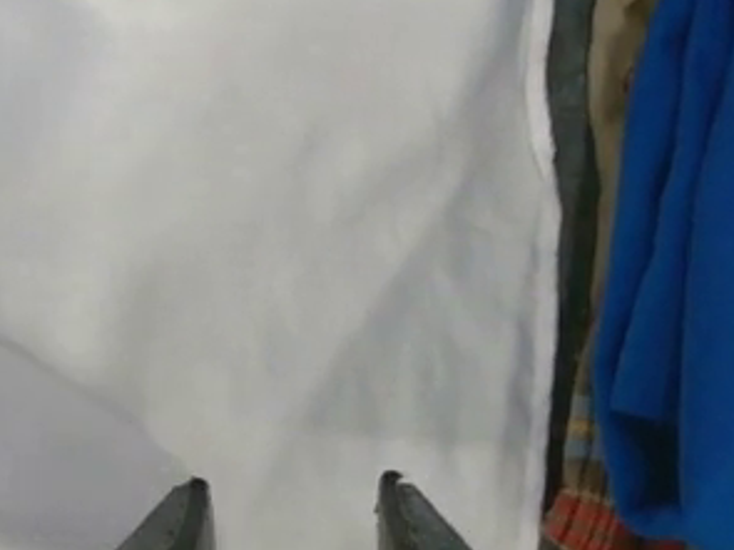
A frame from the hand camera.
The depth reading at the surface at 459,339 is 35.9 cm.
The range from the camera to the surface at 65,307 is 29.1 cm.
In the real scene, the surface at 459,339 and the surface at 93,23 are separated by 15.1 cm, point to point.
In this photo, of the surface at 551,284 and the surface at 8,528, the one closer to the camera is the surface at 8,528.
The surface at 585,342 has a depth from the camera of 38.6 cm.
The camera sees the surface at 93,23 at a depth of 31.2 cm.
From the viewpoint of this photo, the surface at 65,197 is 29.8 cm away.
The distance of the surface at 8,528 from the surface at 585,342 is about 21.1 cm.
